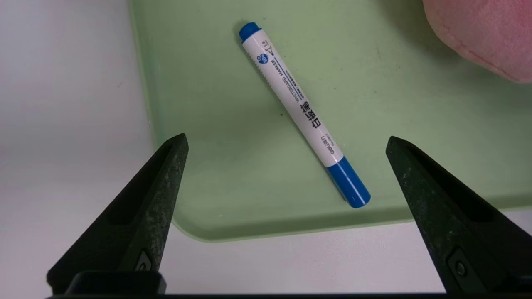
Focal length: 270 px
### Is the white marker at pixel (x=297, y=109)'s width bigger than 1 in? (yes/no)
No

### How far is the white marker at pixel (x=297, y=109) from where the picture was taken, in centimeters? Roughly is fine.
18 cm

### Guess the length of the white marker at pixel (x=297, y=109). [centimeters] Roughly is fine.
15 cm

